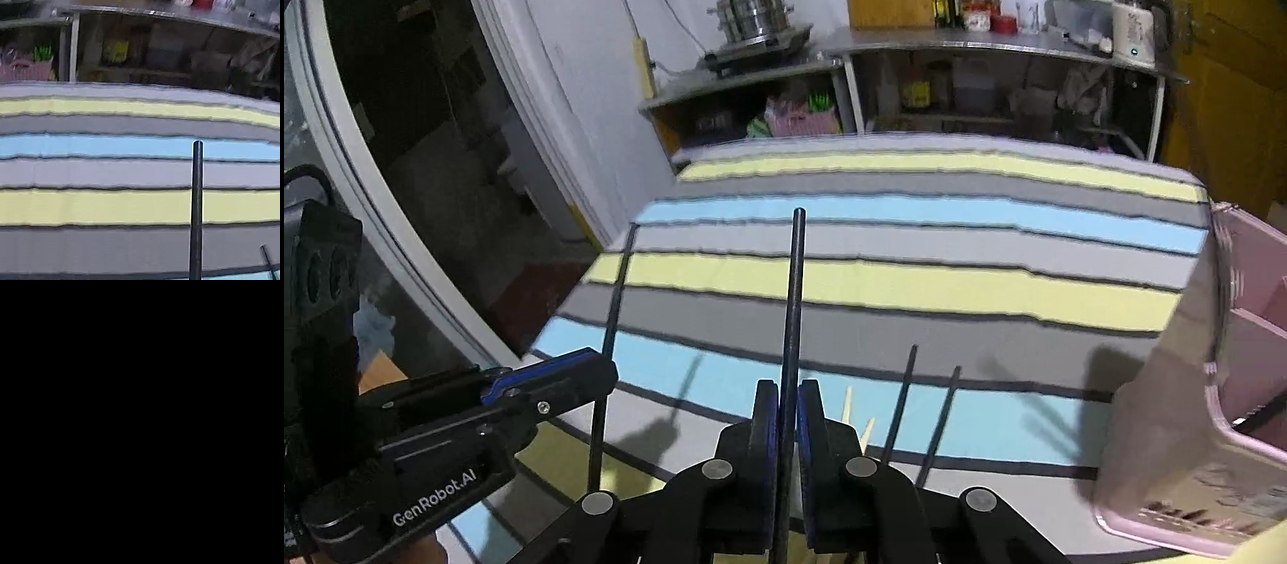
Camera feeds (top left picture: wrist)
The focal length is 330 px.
Give the depth of the spot at pixel 59,168 relative to the camera.
Roughly 345 mm.
Between the spot at pixel 21,75 and the striped tablecloth at 52,209, which is at greater depth?
Probably the spot at pixel 21,75.
Checking: how far is the metal counter at 147,6 from the striped tablecloth at 52,209?
Looks like 1071 mm.
quick q: the metal counter at 147,6 under 2000 mm from the cam?
yes
At what distance from the camera does the spot at pixel 109,133 appear?
411 mm.
the depth at the spot at pixel 106,178?
Maybe 338 mm.
What's the depth of the spot at pixel 28,116 in this frame?
The camera is 433 mm from the spot at pixel 28,116.
